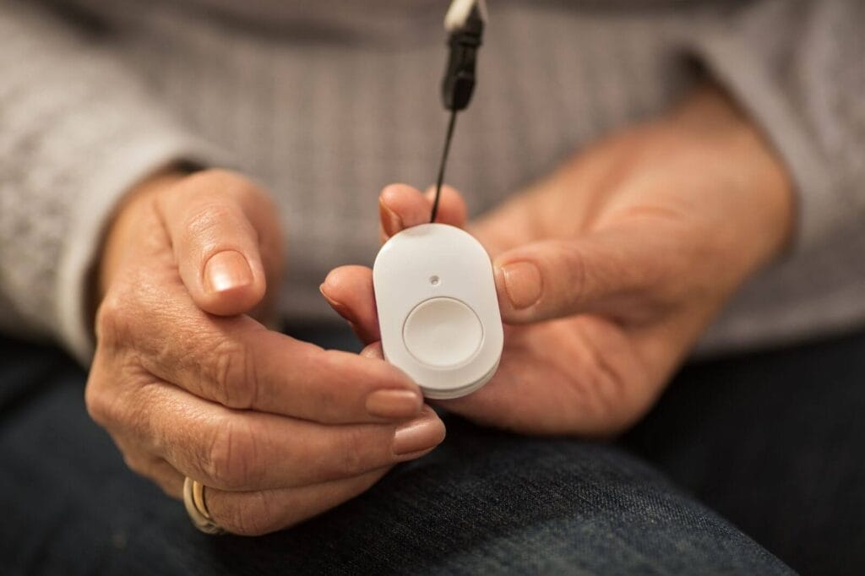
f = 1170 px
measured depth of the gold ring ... 0.293 meters
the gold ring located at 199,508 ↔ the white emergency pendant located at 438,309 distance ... 0.079 meters
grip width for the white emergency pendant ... 0.028 meters
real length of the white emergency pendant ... 0.042 meters
